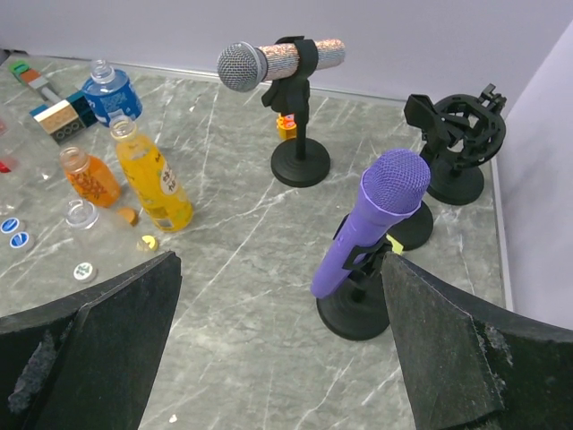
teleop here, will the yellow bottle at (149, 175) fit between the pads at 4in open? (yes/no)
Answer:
yes
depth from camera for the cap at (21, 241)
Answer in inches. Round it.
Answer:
~22in
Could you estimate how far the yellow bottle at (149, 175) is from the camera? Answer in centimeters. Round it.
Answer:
~47cm
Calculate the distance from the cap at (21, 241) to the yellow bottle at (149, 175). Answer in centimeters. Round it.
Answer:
~29cm
